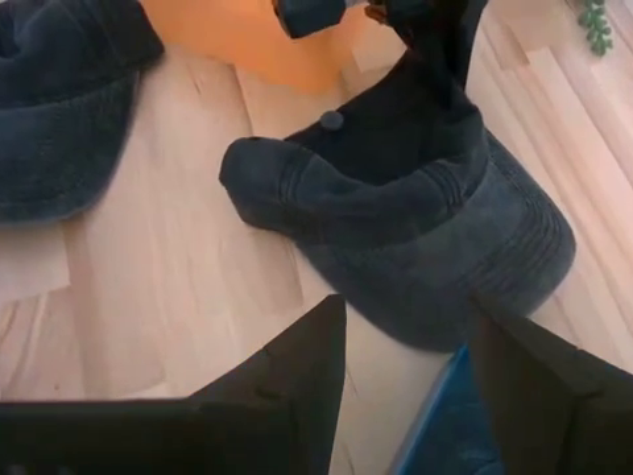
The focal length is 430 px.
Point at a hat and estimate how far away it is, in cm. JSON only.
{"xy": [49, 54], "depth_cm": 27.3}
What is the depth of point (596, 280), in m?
0.296
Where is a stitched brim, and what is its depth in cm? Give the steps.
Pixel: (34, 156)
Edge pixels: (35, 106), (58, 218)
Size in the image = √((58 - 35)² + (218 - 106)²) = 114 px
Physical size ≈ 7.5 cm
Distance = focal length × physical size / size in the image = 430 × 7.5 / 114 = 28.3 cm
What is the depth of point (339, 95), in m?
0.333
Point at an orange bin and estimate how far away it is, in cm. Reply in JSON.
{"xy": [228, 31], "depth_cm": 30.0}
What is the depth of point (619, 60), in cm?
36.0
